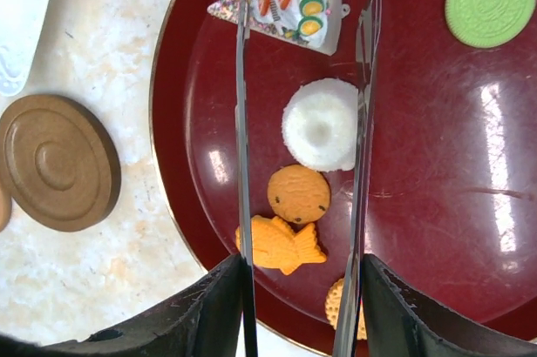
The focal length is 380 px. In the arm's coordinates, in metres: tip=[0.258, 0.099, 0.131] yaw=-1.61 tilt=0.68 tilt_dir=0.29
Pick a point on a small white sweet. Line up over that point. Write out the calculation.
Small white sweet: pixel (319, 115)
Where the gripper would land: (347, 203)
Error right in the picture ~ -0.013 m
Error up in the picture ~ 0.057 m
Picture right, in the arm's axes = (cos(yaw), sin(yaw)) = (cos(-1.61), sin(-1.61)) = (-0.039, -0.999)
Picture up, in the arm's axes = (-sin(yaw), cos(yaw)) = (0.999, -0.039)
Move = error right * picture right + error up * picture up = -0.013 * (-0.039, -0.999) + 0.057 * (0.999, -0.039) = (0.057, 0.011) m
Goal = tip + move = (0.258, 0.099) + (0.057, 0.011) = (0.315, 0.110) m
Length of the move = sqrt(0.057**2 + 0.011**2) = 0.058 m
Lined up to begin with (within 0.02 m)? 0.058 >= 0.02, so no
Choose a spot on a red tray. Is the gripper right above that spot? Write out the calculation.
Red tray: pixel (526, 154)
Where the gripper would land: (347, 203)
Error right in the picture ~ 0.106 m
Error up in the picture ~ 0.036 m
Picture right, in the arm's axes = (cos(yaw), sin(yaw)) = (cos(-1.61), sin(-1.61)) = (-0.039, -0.999)
Picture up, in the arm's axes = (-sin(yaw), cos(yaw)) = (0.999, -0.039)
Move = error right * picture right + error up * picture up = 0.106 * (-0.039, -0.999) + 0.036 * (0.999, -0.039) = (0.032, -0.107) m
Goal = tip + move = (0.258, 0.099) + (0.032, -0.107) = (0.290, -0.008) m
Length of the move = sqrt(0.032**2 + (-0.107)**2) = 0.112 m
Lined up (within 0.02 m)? 0.112 >= 0.02, so no
